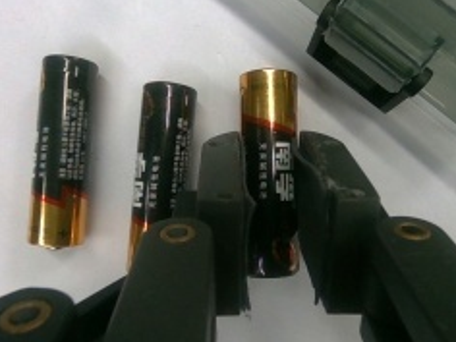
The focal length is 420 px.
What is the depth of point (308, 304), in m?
0.12
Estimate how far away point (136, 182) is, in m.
0.11
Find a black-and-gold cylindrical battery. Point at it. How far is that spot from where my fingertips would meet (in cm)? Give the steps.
Where the fingertips would meet: pixel (272, 202), depth ≈ 11.2 cm
Black-and-gold cylindrical battery: pixel (70, 72), depth ≈ 10.7 cm
Forward = object depth - fingertip depth = 10.7 - 11.2 = -0.5 cm
Right of the fingertips ≈ -5.2 cm
Down from the fingertips ≈ -3.3 cm
Straight-line distance = √(forward² + right² + down²) = √((-0.5)² + (-5.2)² + (-3.3)²) = 6.2 cm
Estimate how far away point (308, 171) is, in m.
0.08
